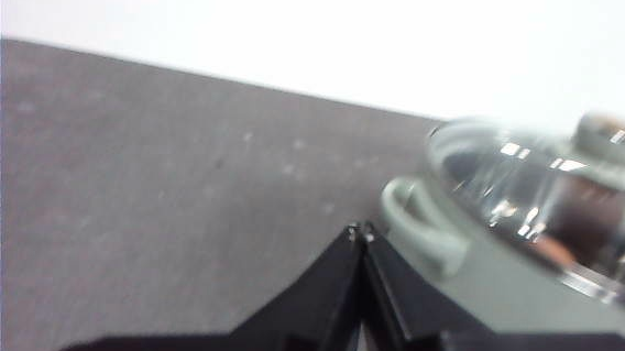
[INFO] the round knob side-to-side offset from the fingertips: 17 centimeters to the right
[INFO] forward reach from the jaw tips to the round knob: 19 centimeters
